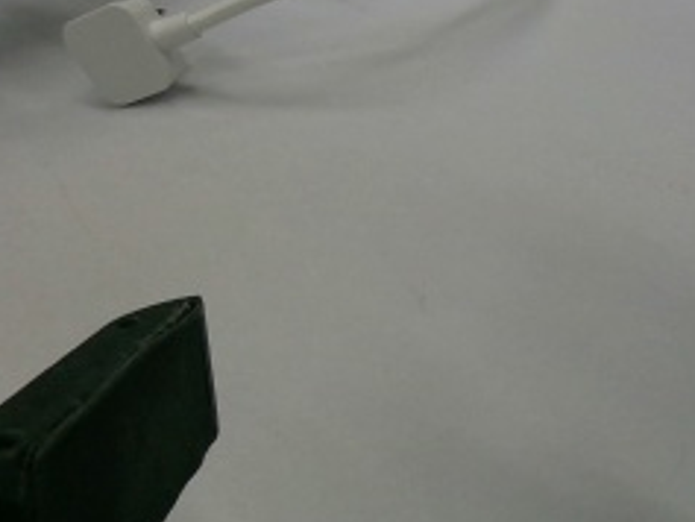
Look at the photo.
Would the plug at (x=118, y=54) be more than 20 in from the camera in this shot? Answer yes or no.
=> No.
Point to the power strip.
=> Not found.
What's the z-distance of the spot at (x=60, y=338) from the camera?
=> 7.9 in.
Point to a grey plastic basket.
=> Not found.
Give me the depth of the spot at (x=508, y=288).
=> 6.8 in.
